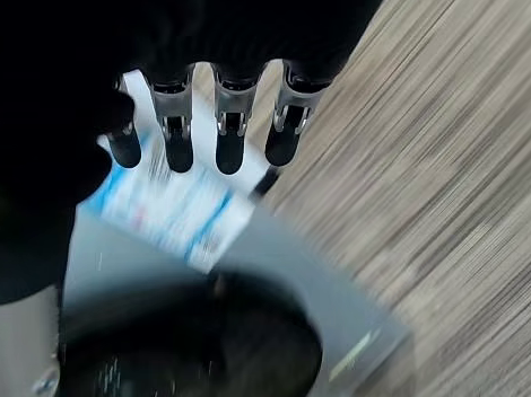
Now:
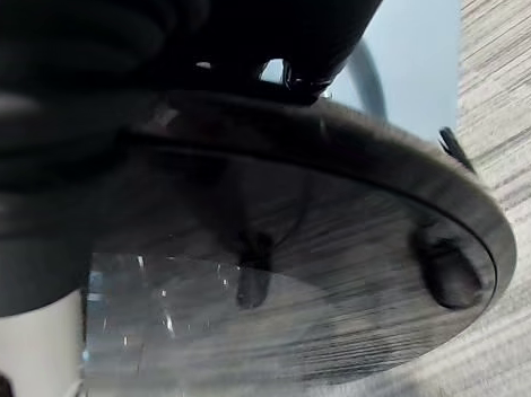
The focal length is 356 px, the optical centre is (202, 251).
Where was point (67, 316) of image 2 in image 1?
on the gripper
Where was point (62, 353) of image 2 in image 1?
on the gripper
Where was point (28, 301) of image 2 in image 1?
on the gripper
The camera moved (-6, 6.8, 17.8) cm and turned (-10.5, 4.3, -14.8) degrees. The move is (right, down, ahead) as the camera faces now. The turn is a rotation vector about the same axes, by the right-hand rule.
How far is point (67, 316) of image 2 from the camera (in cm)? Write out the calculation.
Match in image 1: it moves with the camera, so can't triangulate
Depth ≈ 8.4 cm
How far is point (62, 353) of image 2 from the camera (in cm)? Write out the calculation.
Match in image 1: it moves with the camera, so can't triangulate
Depth ≈ 9.2 cm
